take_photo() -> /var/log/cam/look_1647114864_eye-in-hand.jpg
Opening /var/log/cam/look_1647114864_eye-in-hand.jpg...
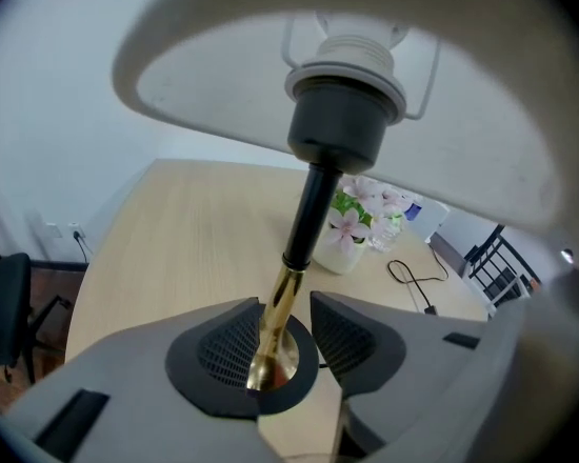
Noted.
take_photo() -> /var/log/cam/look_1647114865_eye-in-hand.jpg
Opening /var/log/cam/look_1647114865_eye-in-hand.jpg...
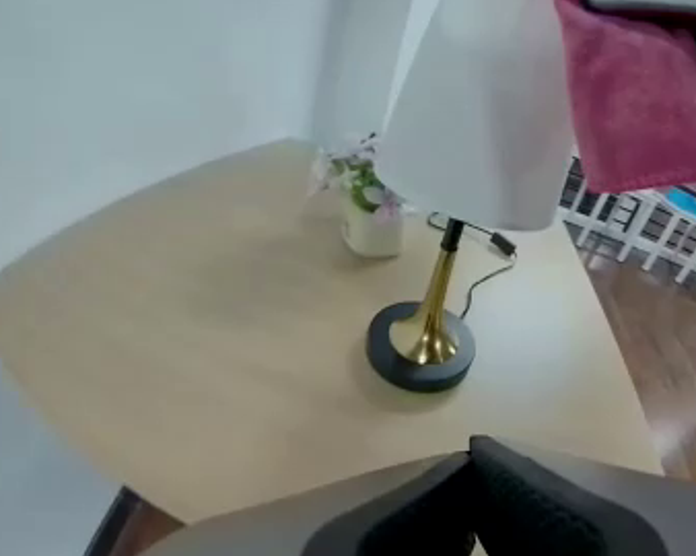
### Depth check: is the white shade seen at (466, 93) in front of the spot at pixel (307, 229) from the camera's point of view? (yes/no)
Yes

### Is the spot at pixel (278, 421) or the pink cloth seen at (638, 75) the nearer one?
pink cloth seen at (638, 75)

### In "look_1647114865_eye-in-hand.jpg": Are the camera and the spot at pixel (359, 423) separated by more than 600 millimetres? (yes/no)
No

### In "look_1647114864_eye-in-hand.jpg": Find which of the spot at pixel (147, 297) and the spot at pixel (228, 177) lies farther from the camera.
spot at pixel (228, 177)

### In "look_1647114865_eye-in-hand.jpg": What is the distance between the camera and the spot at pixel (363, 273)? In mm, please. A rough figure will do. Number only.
488

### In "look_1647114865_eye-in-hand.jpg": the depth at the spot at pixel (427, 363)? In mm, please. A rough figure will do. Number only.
317

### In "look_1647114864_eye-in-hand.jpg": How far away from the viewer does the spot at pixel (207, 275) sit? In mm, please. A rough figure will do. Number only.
234

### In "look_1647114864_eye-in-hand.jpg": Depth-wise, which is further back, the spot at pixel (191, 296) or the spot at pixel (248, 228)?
spot at pixel (248, 228)

